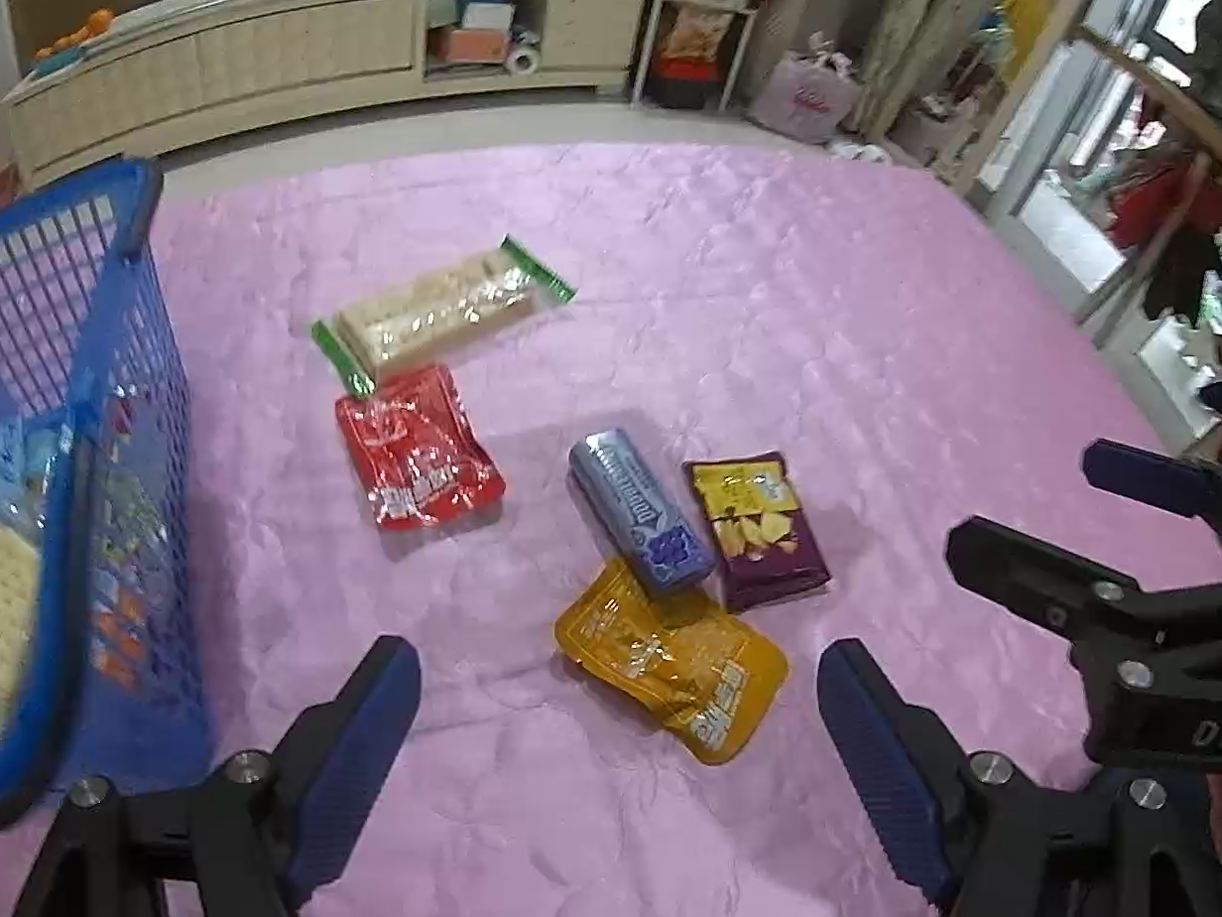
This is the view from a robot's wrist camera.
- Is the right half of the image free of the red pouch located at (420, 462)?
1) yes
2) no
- 1)
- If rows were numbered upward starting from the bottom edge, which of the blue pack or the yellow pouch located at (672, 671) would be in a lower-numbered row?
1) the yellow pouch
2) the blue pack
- 1)
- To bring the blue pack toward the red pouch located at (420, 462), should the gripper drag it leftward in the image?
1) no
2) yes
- 2)
